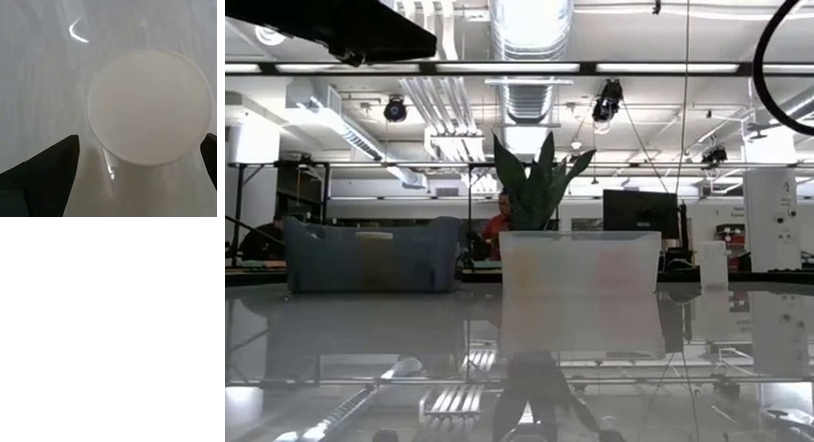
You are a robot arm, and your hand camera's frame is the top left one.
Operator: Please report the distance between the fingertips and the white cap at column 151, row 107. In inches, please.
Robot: 1.5
